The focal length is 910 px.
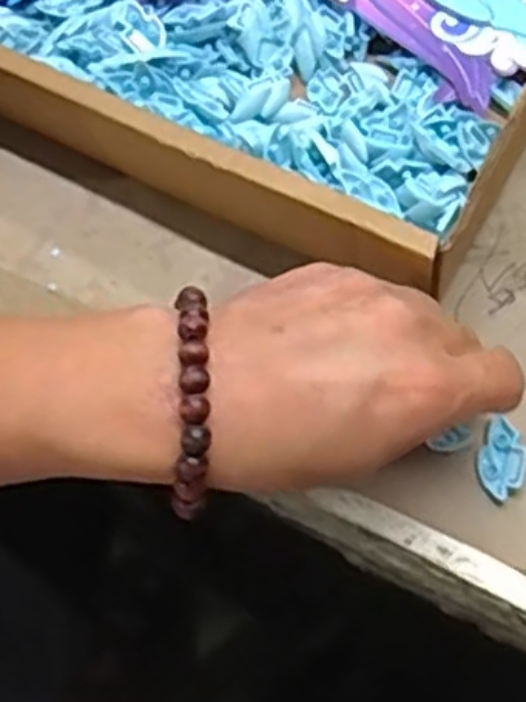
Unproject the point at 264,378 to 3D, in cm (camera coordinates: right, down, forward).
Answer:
(0.1, 0.8, 28.3)

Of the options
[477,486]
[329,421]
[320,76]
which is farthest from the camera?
[320,76]

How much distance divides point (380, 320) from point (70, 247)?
0.183 meters

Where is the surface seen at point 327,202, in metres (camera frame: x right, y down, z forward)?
(0.025, -0.057, 0.345)

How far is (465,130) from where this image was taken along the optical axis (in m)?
0.395

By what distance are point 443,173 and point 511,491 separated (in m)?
0.137

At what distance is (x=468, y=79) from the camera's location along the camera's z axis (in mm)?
410

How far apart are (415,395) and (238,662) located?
81.1cm

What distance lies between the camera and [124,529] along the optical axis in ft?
3.287

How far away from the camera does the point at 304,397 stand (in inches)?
11.09

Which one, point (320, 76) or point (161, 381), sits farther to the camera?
point (320, 76)

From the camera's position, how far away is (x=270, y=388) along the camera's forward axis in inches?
11.11

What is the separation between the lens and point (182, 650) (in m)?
1.020

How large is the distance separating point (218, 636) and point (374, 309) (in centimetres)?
79.7

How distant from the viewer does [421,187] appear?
1.262 ft

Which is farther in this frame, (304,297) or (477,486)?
(477,486)

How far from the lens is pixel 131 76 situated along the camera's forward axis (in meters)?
0.414

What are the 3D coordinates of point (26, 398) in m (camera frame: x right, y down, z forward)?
(-0.069, 0.013, 0.279)

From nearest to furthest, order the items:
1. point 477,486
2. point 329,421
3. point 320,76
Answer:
point 329,421 < point 477,486 < point 320,76

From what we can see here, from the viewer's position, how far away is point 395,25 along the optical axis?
42.6cm
